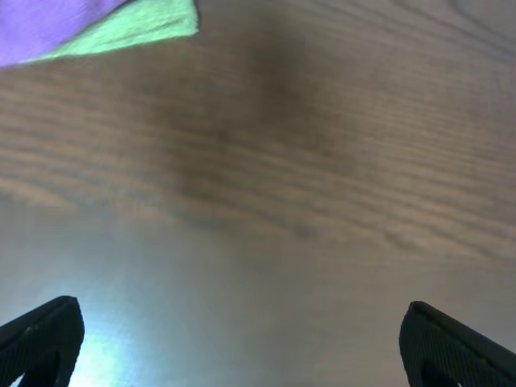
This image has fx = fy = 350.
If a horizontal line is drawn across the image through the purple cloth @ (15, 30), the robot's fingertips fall below it.
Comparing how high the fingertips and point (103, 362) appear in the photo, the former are higher.
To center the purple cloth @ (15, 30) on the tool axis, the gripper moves 0.121 m to the left and 0.069 m up.
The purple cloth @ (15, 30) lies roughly 0.195 m from the fingertips.
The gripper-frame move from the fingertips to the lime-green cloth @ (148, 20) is 0.065 m to the left, 0.074 m up and 0.207 m forward.
